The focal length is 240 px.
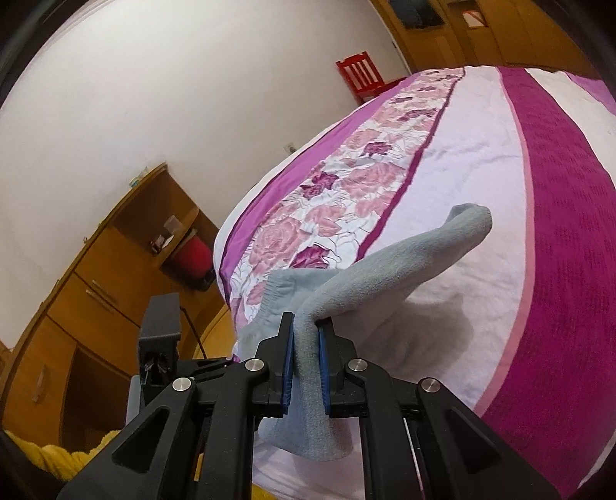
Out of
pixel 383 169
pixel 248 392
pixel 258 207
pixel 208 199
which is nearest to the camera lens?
pixel 248 392

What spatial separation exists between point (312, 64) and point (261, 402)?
2.310m

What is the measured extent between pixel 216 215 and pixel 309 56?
1625 millimetres

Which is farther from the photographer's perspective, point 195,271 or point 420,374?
point 195,271

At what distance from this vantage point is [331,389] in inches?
2.63

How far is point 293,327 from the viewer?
105 millimetres

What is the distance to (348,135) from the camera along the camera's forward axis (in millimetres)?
635

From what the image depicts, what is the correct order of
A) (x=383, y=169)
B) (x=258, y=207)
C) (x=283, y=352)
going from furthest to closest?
(x=258, y=207), (x=383, y=169), (x=283, y=352)

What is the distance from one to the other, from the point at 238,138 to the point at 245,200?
1099 millimetres

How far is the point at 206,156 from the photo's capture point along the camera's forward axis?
135.8 centimetres

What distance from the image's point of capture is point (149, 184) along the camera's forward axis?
3.527ft

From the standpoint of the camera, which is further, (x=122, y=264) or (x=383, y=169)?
(x=122, y=264)

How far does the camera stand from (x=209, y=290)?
1316mm

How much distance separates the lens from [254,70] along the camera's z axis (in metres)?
1.325

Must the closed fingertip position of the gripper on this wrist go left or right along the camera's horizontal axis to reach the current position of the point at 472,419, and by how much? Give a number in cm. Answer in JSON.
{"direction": "right", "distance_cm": 4.6}

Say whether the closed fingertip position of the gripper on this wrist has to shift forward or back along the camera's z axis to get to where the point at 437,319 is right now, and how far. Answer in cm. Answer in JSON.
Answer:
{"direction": "forward", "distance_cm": 6.4}

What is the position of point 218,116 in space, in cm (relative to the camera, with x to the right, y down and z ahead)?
(-60.5, -95.6, 130.9)

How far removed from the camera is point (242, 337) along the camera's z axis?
14.05 inches

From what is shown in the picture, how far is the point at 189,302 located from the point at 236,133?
1.160 meters

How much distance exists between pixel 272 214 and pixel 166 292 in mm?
912

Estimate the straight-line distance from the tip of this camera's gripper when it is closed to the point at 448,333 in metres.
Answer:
0.140

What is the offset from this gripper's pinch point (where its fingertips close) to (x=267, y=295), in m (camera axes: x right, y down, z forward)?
(-0.064, 0.023, 0.235)

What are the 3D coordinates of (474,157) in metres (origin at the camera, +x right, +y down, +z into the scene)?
(0.279, -0.169, 0.295)

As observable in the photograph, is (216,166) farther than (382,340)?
Yes

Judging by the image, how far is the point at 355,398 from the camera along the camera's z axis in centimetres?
6.3

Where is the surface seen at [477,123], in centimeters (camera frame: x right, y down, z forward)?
(36.7, -29.1, 35.0)

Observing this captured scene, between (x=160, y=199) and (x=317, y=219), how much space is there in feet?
3.880
